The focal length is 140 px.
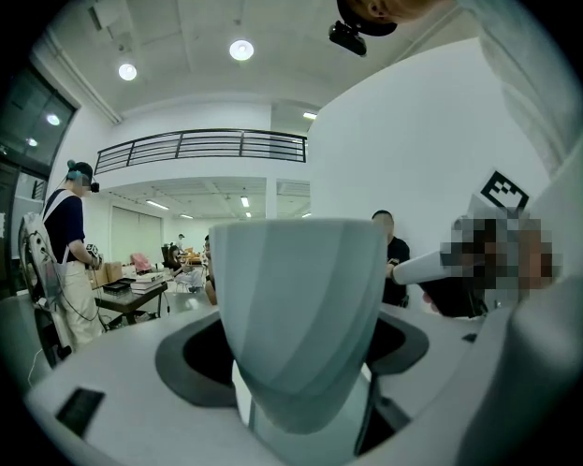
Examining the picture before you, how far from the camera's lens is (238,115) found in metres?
2.94

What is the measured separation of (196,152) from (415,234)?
13.282ft

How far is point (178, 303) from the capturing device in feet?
6.53

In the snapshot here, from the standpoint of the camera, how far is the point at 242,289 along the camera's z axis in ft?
0.28

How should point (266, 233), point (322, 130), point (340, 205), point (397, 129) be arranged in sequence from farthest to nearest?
point (322, 130) → point (340, 205) → point (397, 129) → point (266, 233)

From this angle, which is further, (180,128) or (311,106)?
(311,106)

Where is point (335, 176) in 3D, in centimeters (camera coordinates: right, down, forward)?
(68.4, -88.8, 205.9)

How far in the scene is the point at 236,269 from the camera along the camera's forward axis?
8.8 centimetres

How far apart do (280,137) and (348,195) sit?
8.397ft

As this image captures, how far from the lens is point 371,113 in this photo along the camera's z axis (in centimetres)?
122.7

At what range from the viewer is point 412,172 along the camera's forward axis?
3.033ft

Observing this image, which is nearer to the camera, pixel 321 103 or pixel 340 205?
pixel 340 205

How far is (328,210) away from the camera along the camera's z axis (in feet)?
7.47

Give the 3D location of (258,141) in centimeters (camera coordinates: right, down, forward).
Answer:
(-78.9, -217.7, 298.7)

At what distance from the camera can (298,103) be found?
3.22 meters

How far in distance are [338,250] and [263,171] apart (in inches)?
121.82

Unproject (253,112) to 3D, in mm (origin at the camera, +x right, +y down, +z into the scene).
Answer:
(-1049, -3239, 3064)

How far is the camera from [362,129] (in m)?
1.41

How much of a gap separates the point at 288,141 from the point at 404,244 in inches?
132.46

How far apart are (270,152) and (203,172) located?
1.55 meters

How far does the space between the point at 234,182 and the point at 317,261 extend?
3.68 meters

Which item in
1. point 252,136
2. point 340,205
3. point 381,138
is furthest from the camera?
point 252,136

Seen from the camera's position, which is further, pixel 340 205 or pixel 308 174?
pixel 308 174
